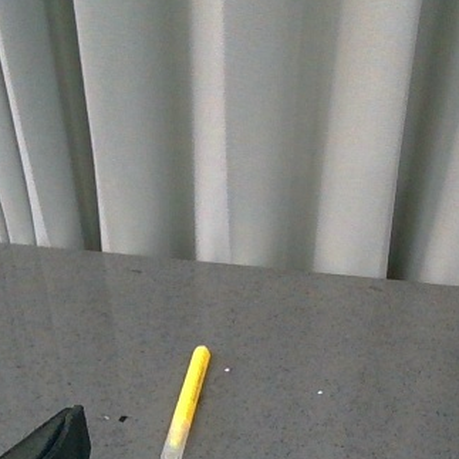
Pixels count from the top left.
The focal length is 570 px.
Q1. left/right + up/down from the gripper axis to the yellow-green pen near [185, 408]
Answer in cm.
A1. Left by 6.8 cm / down by 22.3 cm

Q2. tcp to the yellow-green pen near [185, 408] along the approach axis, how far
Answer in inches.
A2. Approx. 10.8 in

